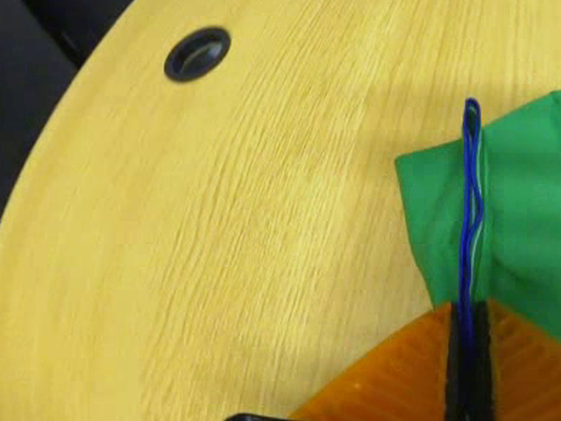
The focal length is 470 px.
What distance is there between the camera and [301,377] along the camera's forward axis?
182mm

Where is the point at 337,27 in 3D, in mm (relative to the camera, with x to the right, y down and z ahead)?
(28, -121, 249)

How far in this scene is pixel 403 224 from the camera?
0.615 feet

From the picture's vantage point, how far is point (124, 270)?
24.6cm

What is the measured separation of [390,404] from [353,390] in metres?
0.011

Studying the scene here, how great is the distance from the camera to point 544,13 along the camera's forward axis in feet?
0.633

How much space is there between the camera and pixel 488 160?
179 mm

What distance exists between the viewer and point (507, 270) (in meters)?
0.161

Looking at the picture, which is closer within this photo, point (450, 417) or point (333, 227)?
point (450, 417)

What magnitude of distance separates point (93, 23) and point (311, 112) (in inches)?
16.44

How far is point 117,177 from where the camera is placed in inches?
10.87

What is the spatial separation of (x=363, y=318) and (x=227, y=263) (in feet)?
0.235

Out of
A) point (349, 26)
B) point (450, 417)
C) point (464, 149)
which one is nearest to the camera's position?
point (450, 417)

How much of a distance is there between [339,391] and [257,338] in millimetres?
97

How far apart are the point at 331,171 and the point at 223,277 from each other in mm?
77

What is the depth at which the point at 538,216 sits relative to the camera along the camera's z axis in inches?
6.35

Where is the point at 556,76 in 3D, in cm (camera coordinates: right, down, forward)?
(12.9, -7.2, 17.9)

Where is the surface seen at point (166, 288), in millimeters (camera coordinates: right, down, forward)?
(-61, 46, 229)

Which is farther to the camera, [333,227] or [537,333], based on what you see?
[333,227]

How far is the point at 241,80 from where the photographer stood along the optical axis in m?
0.263

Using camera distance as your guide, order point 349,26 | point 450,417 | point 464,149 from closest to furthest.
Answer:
point 450,417, point 464,149, point 349,26

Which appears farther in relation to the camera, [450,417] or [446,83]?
[446,83]

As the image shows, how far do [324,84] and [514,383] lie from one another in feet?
0.627
